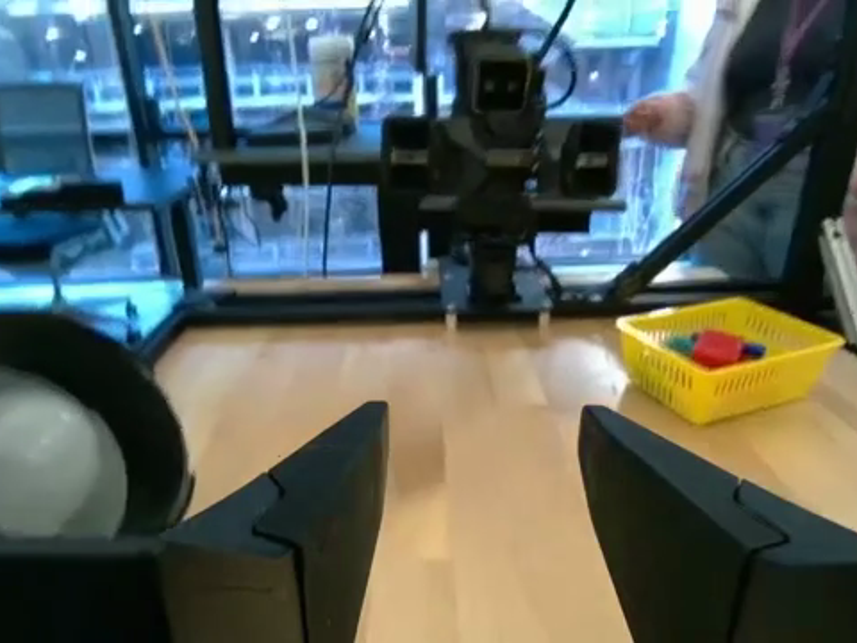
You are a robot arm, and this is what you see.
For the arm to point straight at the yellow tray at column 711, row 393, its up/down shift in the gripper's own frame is 5.7 in down.
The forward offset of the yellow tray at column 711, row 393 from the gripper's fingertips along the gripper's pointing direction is 12.0 in.
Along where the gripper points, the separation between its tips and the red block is 14.0 in.
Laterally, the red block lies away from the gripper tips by 9.2 in right.
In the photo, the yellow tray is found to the right of the gripper.
